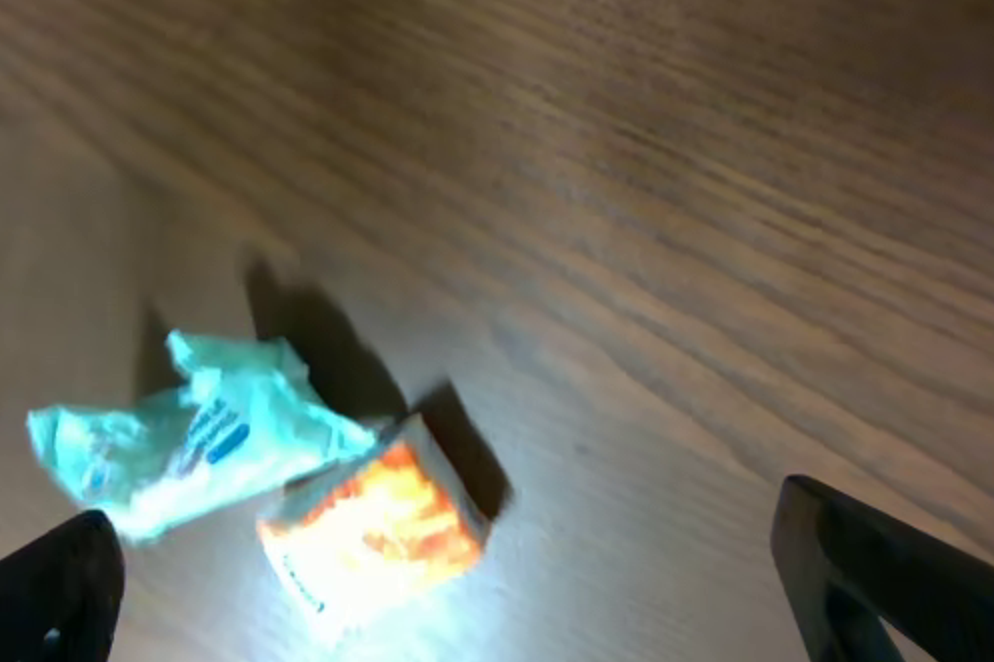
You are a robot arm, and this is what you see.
Checking: how far is the orange packet from my camera right now? A rough figure will do. Answer in a sentence.

It's roughly 22 cm from the lens.

Would you mind estimating how wide the orange packet is? A rough figure will do. Tell me briefly.

Somewhere near 5 cm.

What would a ruler say the orange packet is, lengthwise? A rough figure will do. Tell me briefly.

8 cm, roughly.

